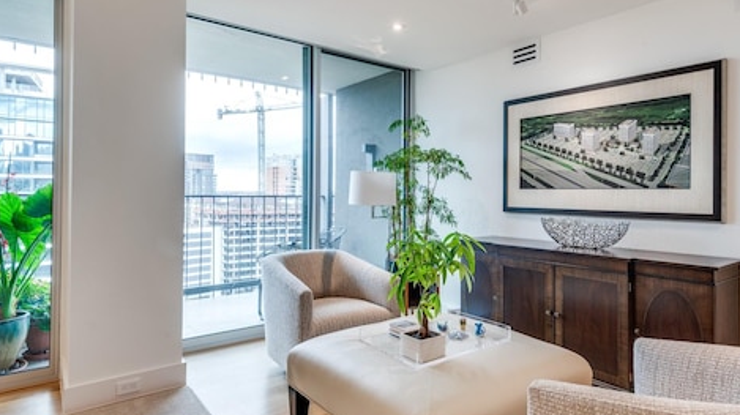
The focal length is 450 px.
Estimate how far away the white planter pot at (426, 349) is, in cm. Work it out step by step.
Edge pixels: (400, 346), (446, 346)
True span ≈ 20.2 cm
Apparent span = 446 - 400 = 46 px
Distance from the camera = focal length × true span / apparent span = 450 × 20.2 / 46 = 197.6 cm
